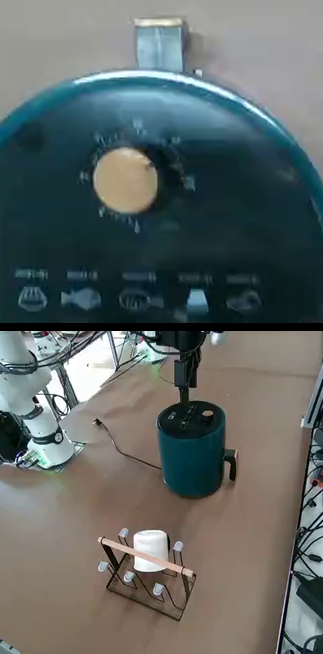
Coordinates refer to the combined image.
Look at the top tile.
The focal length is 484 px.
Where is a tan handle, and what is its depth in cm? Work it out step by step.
Location: (126, 181)
Opposite edges: (93, 181), (157, 181)
Size in the image = 157 − 93 = 64 px
Physical size ≈ 3.0 cm
Depth = focal length × physical size / size in the image = 484 × 3.0 / 64 = 22.7 cm
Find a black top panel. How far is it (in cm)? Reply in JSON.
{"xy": [138, 278], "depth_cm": 25.0}
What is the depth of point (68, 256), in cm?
24.8
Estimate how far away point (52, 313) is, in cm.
25.3
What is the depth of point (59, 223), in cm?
24.6
